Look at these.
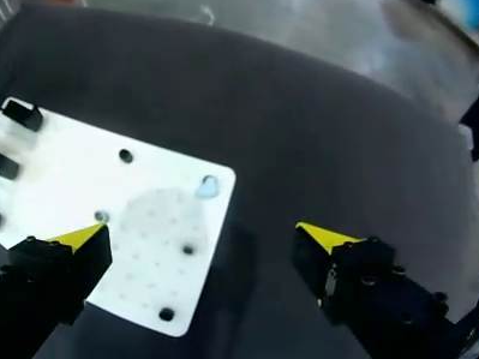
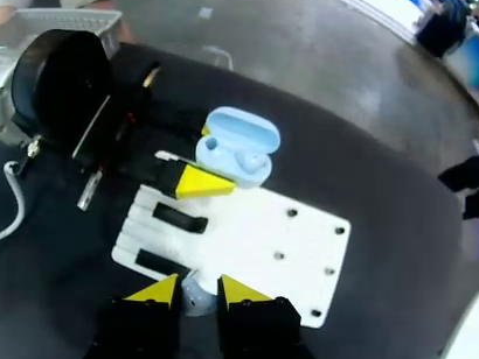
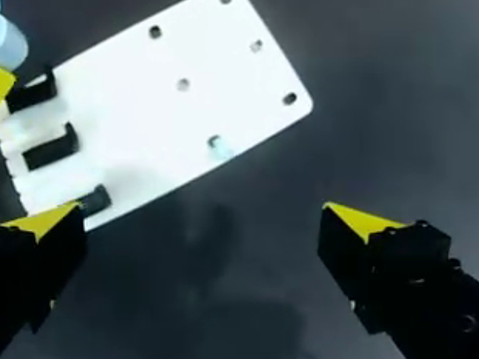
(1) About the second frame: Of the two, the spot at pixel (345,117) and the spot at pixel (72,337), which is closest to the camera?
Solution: The spot at pixel (72,337)
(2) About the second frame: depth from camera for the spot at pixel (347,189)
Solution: 35.9 centimetres
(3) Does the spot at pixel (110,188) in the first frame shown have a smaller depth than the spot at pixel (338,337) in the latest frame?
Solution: Yes
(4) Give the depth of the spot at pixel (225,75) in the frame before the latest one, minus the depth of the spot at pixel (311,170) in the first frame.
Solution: 14.0 centimetres
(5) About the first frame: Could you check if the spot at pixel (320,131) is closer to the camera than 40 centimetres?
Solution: Yes
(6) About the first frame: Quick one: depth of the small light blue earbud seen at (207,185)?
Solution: 21.8 centimetres
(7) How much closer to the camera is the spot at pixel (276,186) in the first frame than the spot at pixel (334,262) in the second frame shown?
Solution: 7.9 centimetres
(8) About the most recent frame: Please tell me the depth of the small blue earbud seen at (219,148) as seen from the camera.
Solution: 29.0 centimetres
